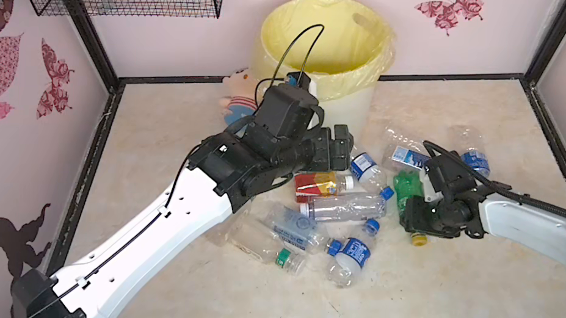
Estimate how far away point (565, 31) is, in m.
1.127
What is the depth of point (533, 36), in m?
1.218
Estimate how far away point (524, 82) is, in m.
1.262
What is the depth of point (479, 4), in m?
1.130
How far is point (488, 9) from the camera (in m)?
1.143
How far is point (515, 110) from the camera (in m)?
1.168
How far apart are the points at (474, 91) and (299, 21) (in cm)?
54.3
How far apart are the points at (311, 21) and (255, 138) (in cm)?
53.9
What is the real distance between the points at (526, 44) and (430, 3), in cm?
34.9
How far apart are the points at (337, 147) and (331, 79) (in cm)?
21.1
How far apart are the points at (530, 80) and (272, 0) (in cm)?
76.5
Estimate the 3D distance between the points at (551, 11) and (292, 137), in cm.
93.4
